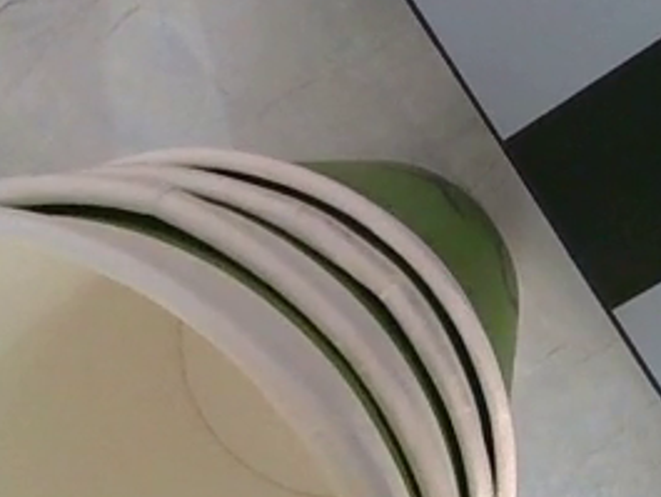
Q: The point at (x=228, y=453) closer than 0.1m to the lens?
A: Nope
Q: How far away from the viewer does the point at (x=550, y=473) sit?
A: 0.24m
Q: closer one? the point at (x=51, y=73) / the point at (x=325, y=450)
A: The point at (x=325, y=450)
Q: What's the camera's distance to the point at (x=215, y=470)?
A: 0.18m
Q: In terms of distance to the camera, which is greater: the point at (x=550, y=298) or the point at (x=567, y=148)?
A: The point at (x=550, y=298)
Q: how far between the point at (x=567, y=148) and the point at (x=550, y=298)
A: 0.06m
